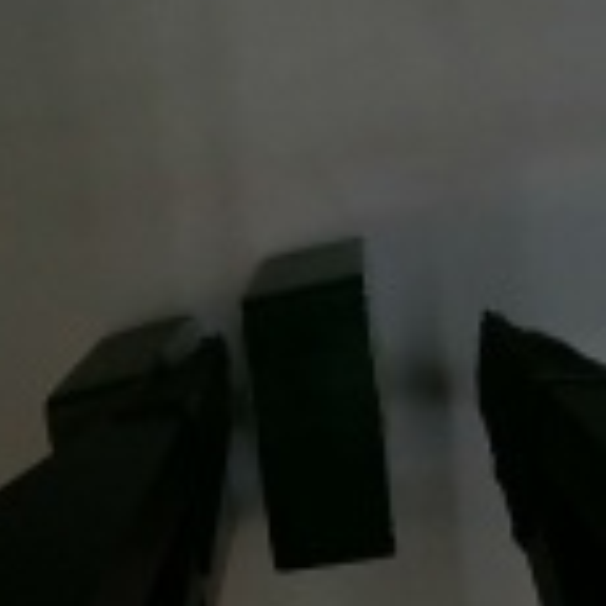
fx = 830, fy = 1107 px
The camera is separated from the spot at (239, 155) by seventeen centimetres.
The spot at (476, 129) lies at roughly sixteen centimetres from the camera.
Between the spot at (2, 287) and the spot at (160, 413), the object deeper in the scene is the spot at (2, 287).
